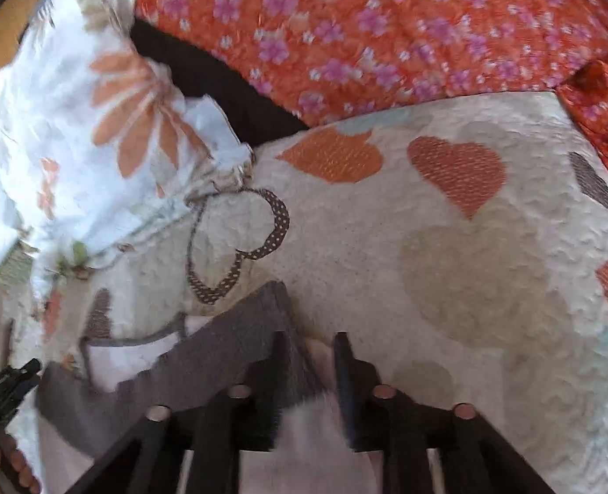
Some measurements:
The z-distance from the camera to the spot at <227, 275> is 8 in.
Measured point to point, the spot at <403, 387> and the spot at <98, 216> are 13 in apart.
Given the spot at <176, 423> and the spot at <478, 142>, the farther one from the lens is the spot at <478, 142>.
Out of the spot at <530, 242> and the spot at <259, 478>, closest to the camera is the spot at <259, 478>.
